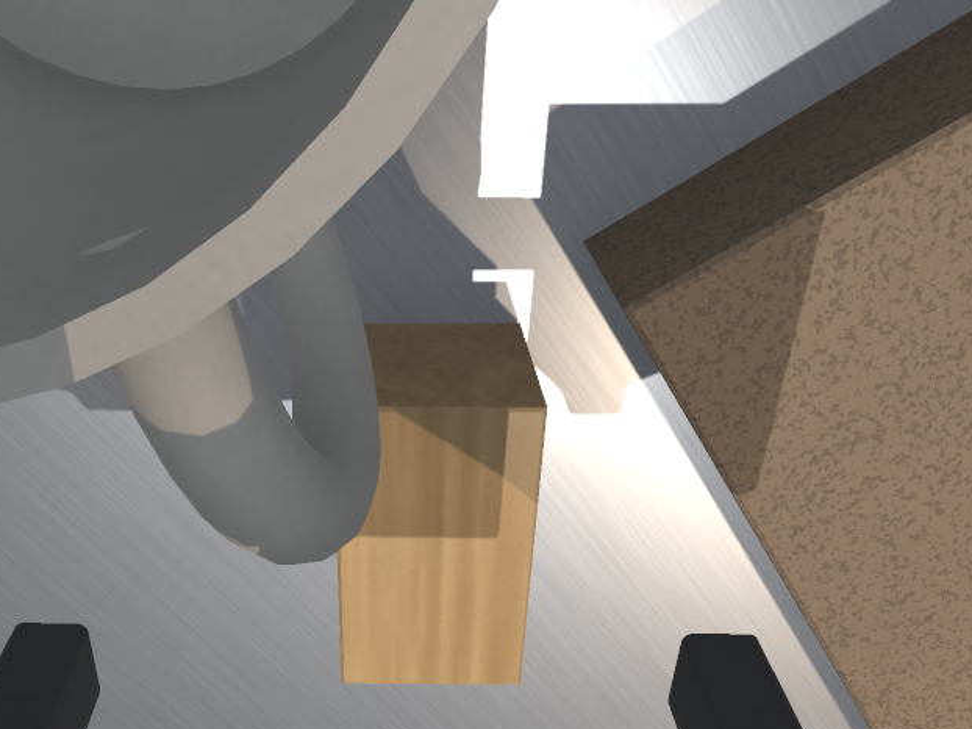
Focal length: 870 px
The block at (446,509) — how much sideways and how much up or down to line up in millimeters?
9 to the right and 6 up
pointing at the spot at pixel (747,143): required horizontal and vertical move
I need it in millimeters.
53 to the right and 51 up
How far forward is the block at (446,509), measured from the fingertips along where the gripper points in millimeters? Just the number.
23
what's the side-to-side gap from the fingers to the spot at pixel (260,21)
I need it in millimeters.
17 to the left
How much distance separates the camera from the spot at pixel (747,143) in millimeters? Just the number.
128
